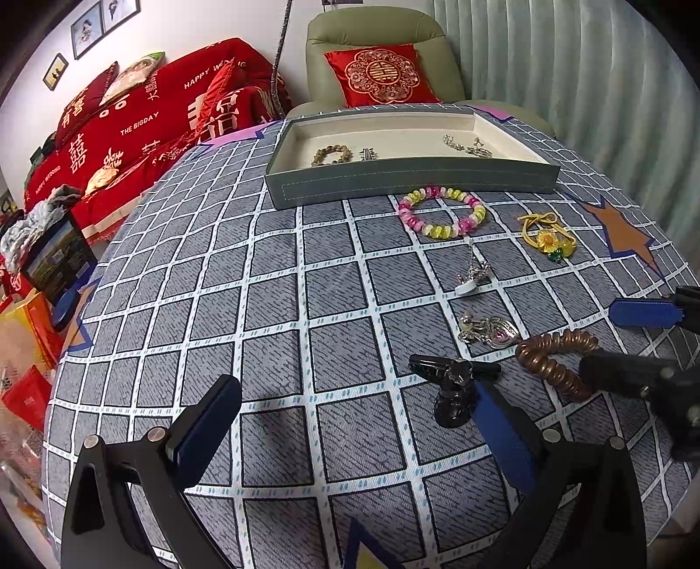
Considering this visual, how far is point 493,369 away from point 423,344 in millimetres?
38

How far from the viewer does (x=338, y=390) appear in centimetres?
12.1

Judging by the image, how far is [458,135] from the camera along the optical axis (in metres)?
0.324

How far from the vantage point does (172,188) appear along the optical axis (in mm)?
315

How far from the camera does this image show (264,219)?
21.5 centimetres

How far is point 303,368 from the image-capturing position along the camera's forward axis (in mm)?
129

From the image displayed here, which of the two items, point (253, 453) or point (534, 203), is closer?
point (253, 453)

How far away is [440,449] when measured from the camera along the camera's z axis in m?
0.099

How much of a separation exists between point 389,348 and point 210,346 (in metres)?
0.103

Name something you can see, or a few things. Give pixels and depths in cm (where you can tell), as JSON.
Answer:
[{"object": "silver crown pendant", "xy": [475, 274]}, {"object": "heart pendant", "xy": [495, 329], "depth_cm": 12.8}, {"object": "grey jewelry tray", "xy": [411, 182], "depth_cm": 21.0}, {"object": "yellow sunflower hair tie", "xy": [549, 237]}, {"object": "brown spiral hair tie", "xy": [551, 363]}, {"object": "red-covered sofa", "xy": [131, 127]}]

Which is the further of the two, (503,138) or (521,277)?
(503,138)

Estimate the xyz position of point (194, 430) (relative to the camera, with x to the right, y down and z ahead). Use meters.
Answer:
(-0.051, 0.042, 0.068)

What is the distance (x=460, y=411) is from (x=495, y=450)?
2.7 centimetres

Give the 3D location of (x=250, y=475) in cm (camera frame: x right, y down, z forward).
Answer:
(-4.6, 7.9, 9.7)

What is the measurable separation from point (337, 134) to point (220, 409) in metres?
0.386

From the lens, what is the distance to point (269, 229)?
204 mm

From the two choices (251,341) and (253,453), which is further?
(251,341)

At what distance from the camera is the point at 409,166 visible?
0.647ft
